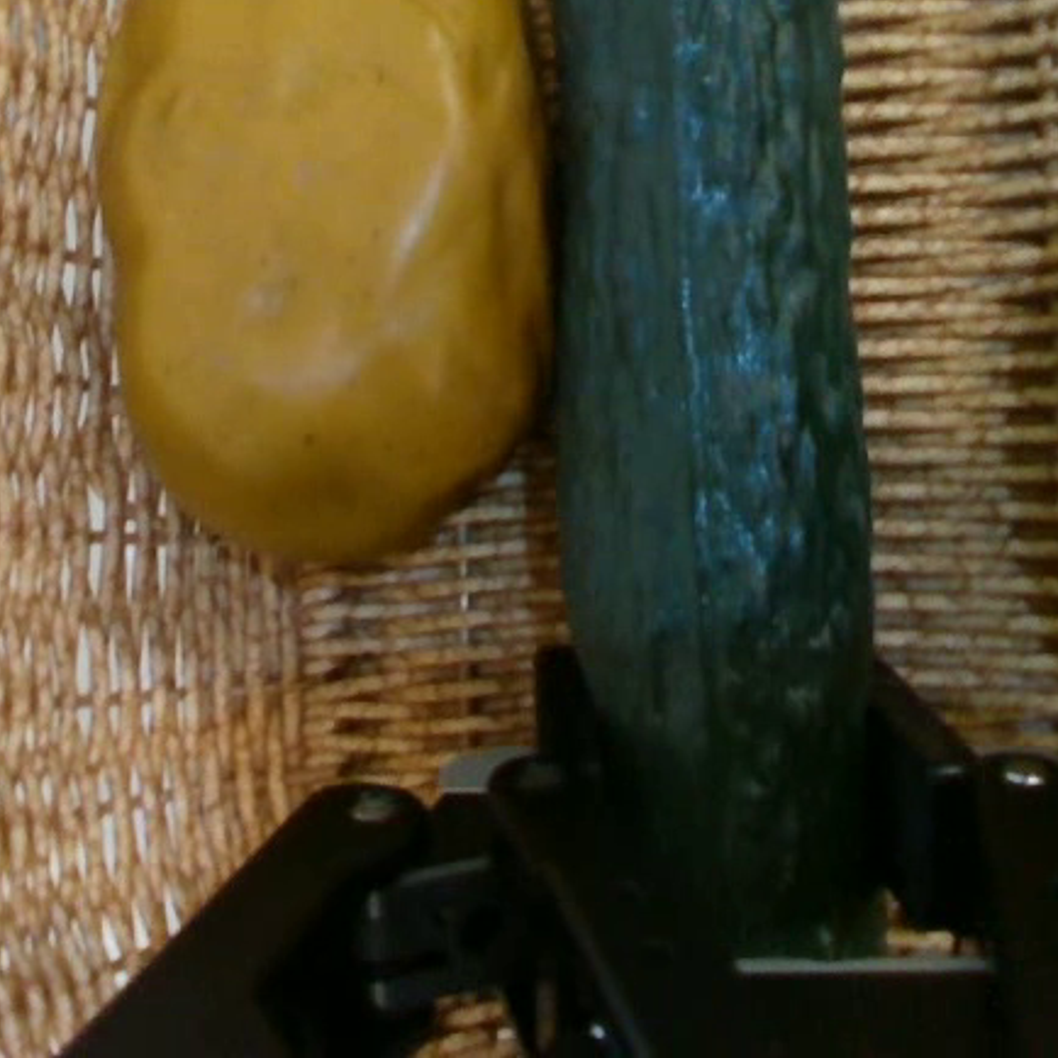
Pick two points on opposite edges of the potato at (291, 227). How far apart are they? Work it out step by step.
Actual span ≈ 5.3 cm
Endpoints: (108, 235), (544, 216)
Apparent span = √((544 - 108)² + (235 - 216)²) = 436 px
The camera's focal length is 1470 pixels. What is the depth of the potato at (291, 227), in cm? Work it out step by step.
Depth = focal length × actual span / apparent span = 1470 × 5.3 / 436 = 17.9 cm
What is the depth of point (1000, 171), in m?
0.205
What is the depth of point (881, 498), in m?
0.204
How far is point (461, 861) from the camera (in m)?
0.133
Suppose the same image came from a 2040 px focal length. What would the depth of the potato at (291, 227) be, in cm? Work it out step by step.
Depth = focal length × actual span / apparent span = 2040 × 5.3 / 436 = 24.8 cm
